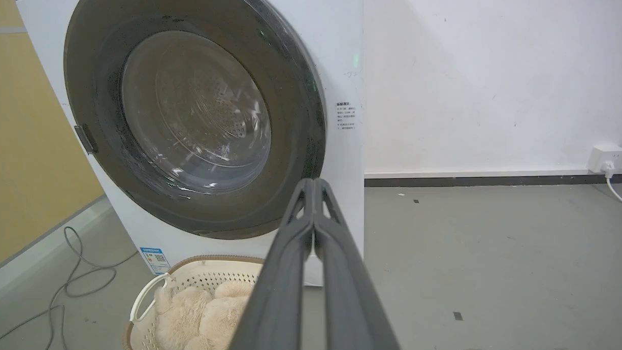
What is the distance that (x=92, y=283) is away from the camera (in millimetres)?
763

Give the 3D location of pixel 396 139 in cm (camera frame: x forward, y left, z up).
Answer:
(92.8, -31.7, 13.2)

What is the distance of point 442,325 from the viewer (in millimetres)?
556

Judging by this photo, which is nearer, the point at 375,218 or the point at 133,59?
the point at 133,59

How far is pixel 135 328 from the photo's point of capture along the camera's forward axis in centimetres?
46.6

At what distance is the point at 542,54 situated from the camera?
0.732 m

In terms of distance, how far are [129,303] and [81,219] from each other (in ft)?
1.987

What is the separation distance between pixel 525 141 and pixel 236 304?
1060mm

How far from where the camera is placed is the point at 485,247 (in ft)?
2.401

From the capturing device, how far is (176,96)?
1.579 ft

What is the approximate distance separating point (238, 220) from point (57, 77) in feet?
1.466

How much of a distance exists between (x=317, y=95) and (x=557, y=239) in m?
0.865

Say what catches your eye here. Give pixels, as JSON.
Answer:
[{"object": "white wall socket", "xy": [605, 156]}]

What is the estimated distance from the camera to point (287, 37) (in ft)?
1.103

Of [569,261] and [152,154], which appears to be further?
[569,261]

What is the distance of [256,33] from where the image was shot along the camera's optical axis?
339 millimetres

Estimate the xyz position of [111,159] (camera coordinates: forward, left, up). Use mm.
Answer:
(495, 406, 32)

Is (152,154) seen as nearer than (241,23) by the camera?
No
